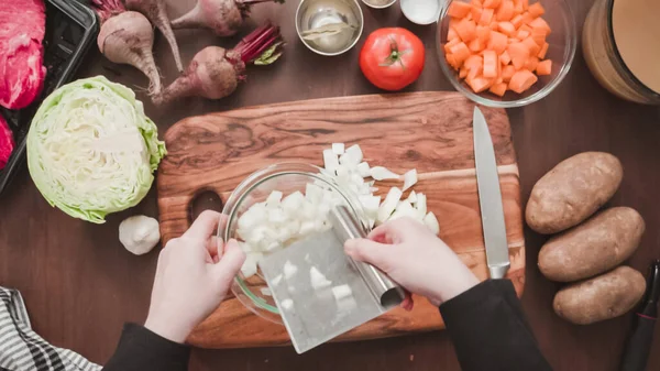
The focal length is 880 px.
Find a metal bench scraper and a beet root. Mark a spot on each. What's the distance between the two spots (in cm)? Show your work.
Metal bench scraper: at (327, 284), depth ≈ 91.0 cm
Beet root: at (223, 67), depth ≈ 105.3 cm
Offset in the image plane ≈ 27.4 cm
Depth offset = 105.3 - 91.0 = 14.3 cm
Straight-line distance = sqrt(offset in the image plane^2 + depth offset^2) = sqrt(27.4^2 + 14.3^2) = 30.9 cm
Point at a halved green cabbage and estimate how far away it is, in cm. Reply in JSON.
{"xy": [92, 149], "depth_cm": 102.3}
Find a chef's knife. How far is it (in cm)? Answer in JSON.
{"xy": [491, 199], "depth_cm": 105.7}
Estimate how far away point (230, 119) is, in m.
1.069
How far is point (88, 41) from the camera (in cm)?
106.9
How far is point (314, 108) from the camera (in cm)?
107.1
